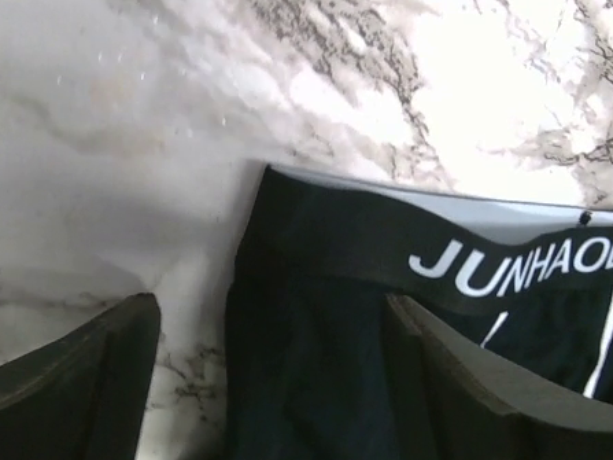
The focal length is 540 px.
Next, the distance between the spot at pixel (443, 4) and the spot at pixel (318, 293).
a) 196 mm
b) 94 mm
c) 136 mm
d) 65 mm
b
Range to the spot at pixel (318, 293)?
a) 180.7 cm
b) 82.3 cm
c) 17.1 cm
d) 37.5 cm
c
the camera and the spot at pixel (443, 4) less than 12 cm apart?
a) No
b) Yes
a
